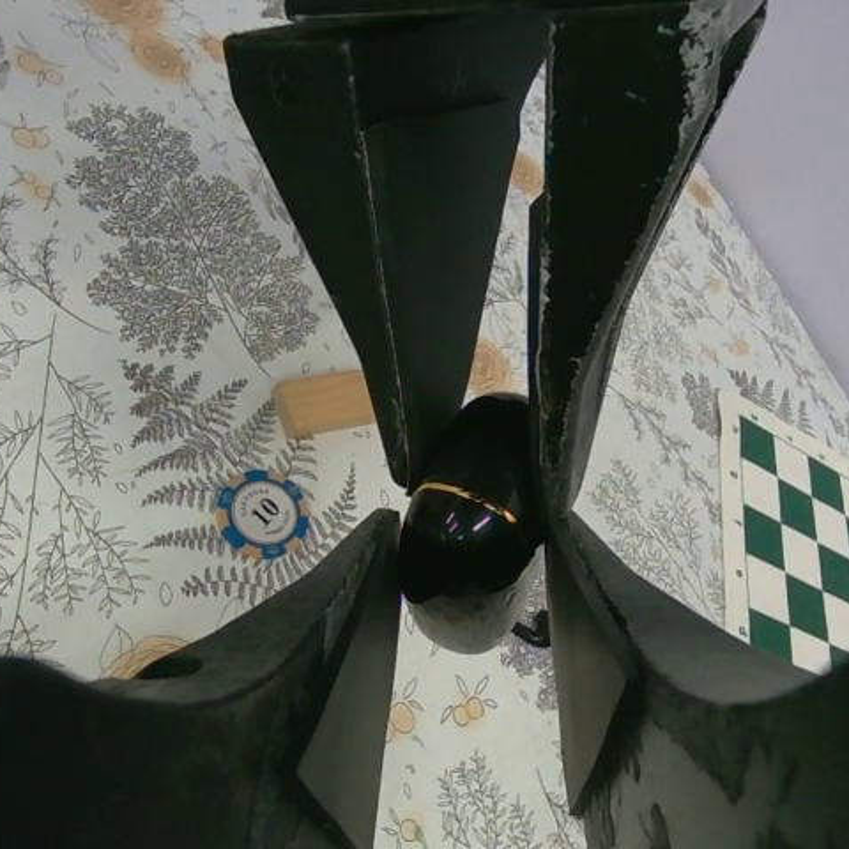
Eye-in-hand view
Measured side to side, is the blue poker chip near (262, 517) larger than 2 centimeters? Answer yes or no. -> yes
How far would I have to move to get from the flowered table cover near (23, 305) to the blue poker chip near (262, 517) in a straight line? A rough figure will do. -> approximately 13 centimeters
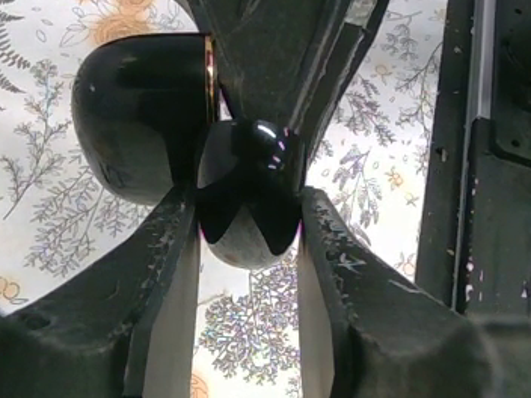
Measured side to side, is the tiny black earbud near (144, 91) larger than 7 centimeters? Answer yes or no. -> no
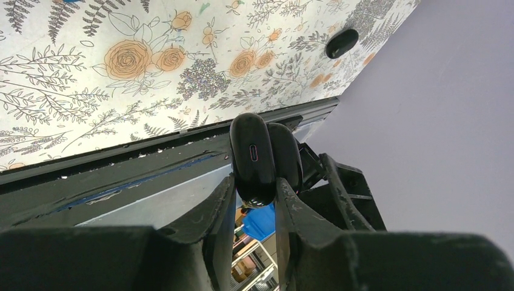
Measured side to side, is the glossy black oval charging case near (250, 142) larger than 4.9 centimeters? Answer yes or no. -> no
